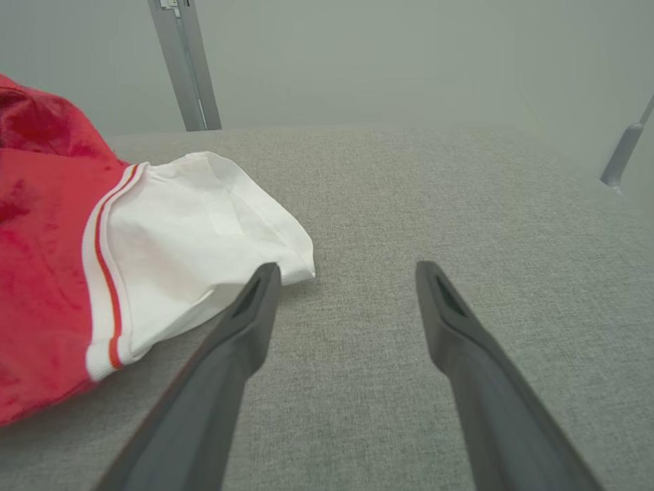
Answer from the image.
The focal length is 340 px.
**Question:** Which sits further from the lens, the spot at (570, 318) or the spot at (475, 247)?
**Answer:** The spot at (475, 247) is more distant.

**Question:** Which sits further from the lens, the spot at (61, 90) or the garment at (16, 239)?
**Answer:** The spot at (61, 90) is more distant.

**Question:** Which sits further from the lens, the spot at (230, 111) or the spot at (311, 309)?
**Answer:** The spot at (230, 111) is more distant.

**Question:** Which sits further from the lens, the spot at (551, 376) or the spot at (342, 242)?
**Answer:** The spot at (342, 242) is more distant.

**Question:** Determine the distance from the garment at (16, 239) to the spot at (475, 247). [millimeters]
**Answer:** approx 277 millimeters

